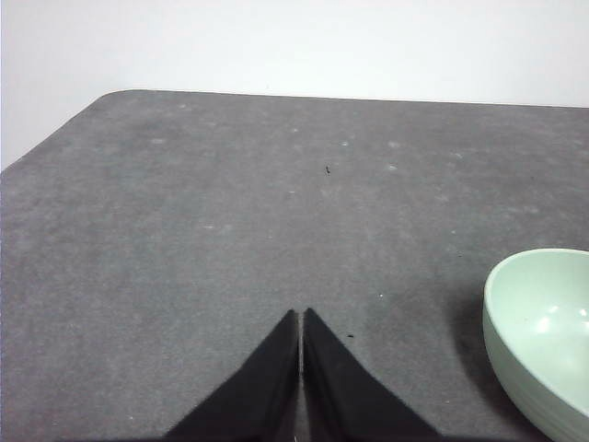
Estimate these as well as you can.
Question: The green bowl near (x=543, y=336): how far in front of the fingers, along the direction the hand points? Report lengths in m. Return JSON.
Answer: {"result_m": 0.125}

